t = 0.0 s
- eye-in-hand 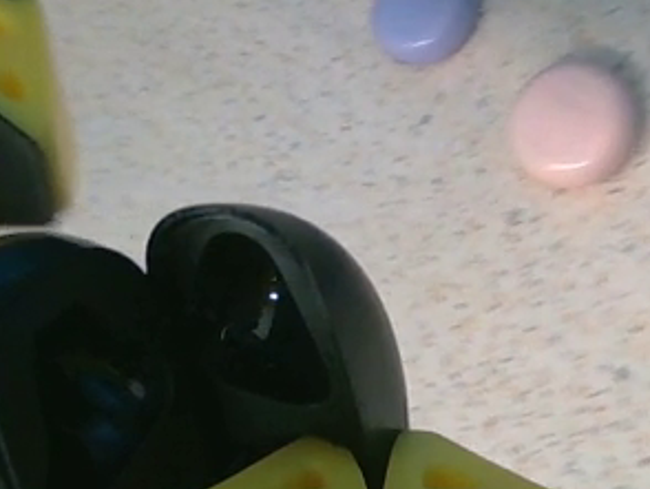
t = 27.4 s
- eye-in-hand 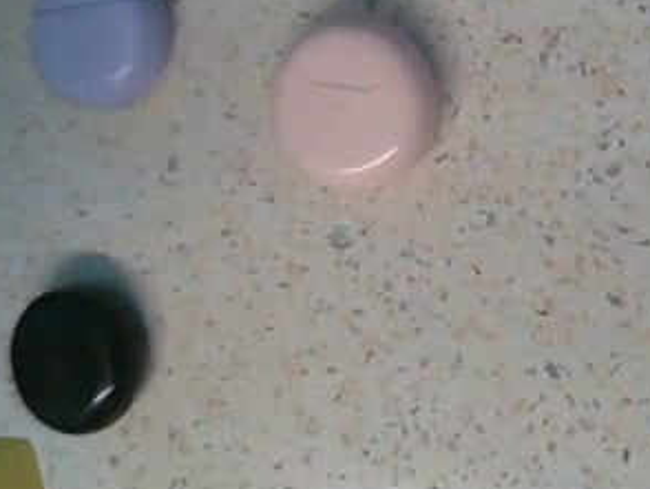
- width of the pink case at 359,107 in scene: 5cm
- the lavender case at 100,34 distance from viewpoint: 27cm
